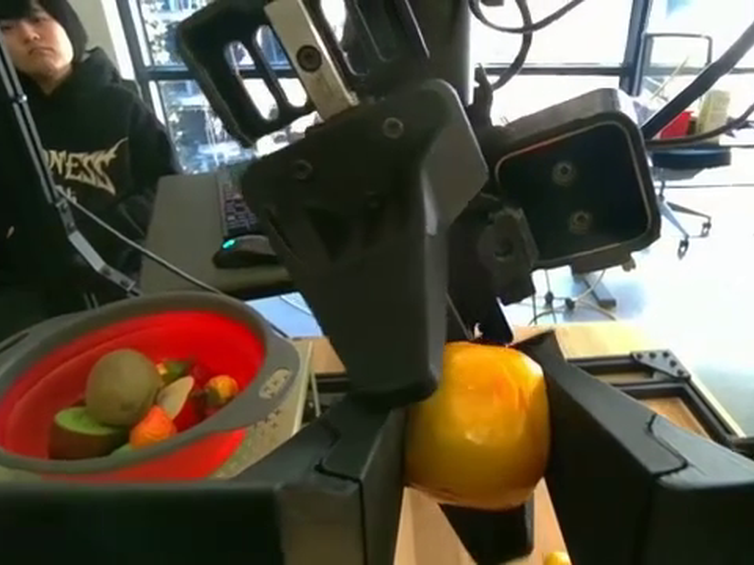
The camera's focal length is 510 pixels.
the yellow fruit at [478, 424] - width (mm): 23
the dark hoodie at [106, 138] distance from viewpoint (mm): 1313
